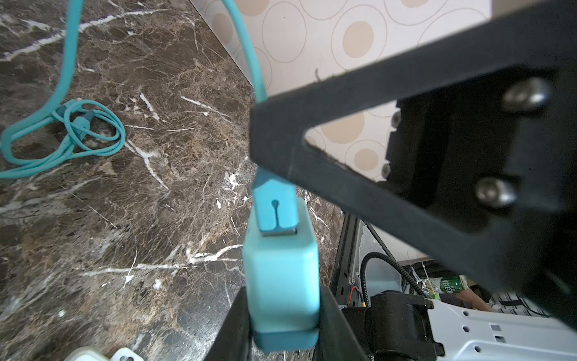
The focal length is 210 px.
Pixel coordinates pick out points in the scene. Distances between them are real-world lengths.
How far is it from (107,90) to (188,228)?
18.3 centimetres

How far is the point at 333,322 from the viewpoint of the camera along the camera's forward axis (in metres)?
0.072

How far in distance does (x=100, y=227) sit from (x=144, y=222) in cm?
3.6

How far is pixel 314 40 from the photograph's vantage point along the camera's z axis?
43.9 centimetres

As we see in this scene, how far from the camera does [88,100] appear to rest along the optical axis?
0.726 feet

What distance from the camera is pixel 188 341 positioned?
0.698ft

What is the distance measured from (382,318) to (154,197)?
33.0cm

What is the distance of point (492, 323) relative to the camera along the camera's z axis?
0.257 meters

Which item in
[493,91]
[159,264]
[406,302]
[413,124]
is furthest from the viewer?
[406,302]

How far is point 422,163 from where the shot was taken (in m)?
0.079

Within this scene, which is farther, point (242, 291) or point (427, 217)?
point (242, 291)

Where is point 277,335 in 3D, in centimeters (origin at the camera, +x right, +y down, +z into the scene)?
(-0.4, 5.2, 7.5)

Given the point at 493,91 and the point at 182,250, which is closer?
the point at 493,91

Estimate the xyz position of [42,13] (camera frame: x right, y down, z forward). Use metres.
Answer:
(-0.275, -0.175, 0.224)

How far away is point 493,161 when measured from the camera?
2.15 inches

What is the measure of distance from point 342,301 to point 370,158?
0.317 metres

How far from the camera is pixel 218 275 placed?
0.849 ft
